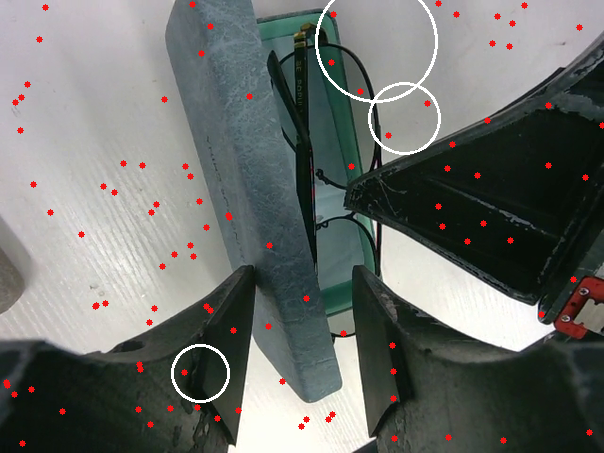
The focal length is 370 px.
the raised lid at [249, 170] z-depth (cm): 11.9
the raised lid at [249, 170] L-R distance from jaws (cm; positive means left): 1.6
